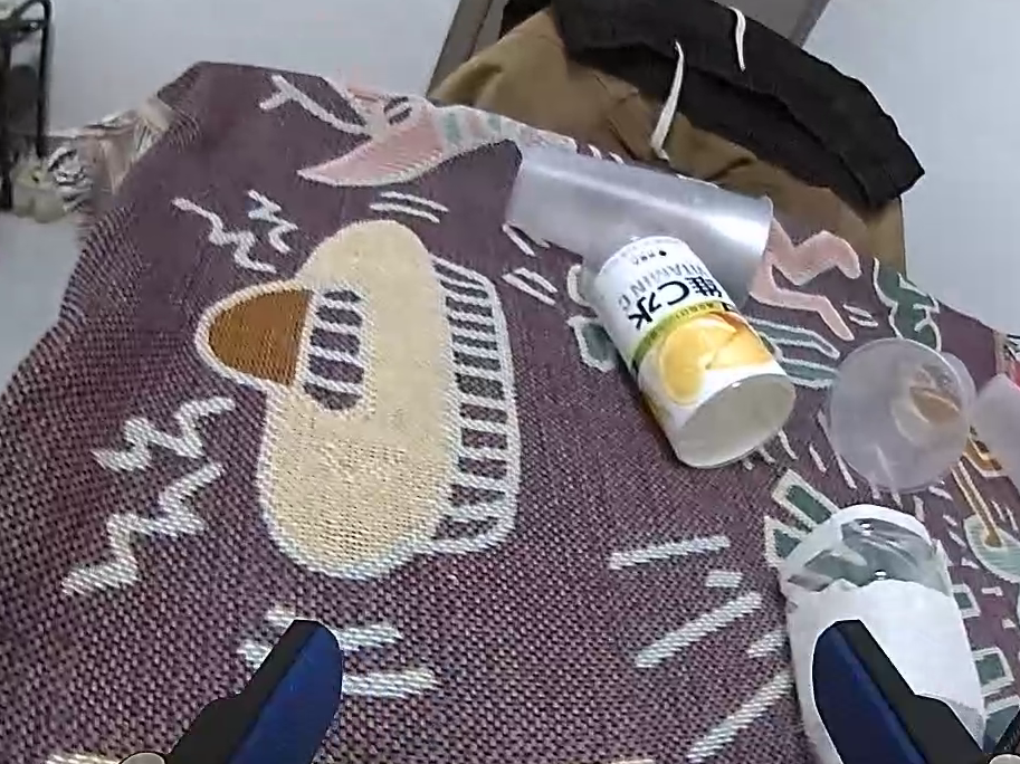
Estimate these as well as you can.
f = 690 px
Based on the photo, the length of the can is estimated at 120 mm.
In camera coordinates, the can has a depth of 284 mm.
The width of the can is 56 mm.
